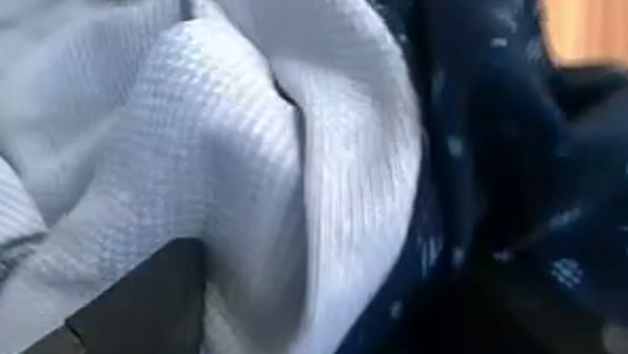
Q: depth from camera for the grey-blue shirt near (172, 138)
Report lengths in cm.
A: approx. 10.4cm
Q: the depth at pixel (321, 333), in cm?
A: approx. 9.3cm
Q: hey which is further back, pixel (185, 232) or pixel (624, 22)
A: pixel (624, 22)
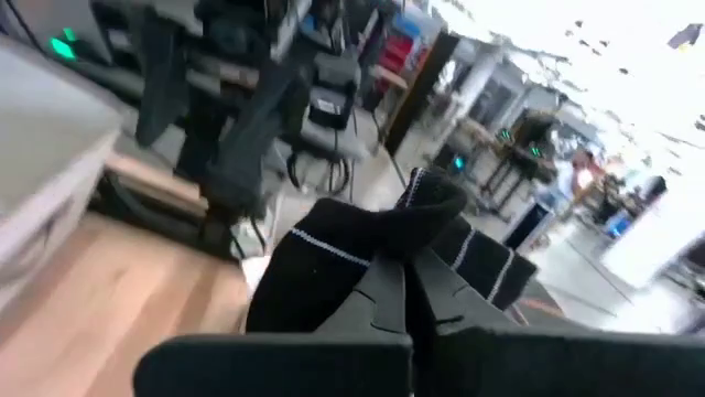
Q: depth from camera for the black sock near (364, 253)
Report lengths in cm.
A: approx. 11.1cm
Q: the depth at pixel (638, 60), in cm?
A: approx. 391.0cm
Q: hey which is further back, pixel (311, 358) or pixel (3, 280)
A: pixel (3, 280)
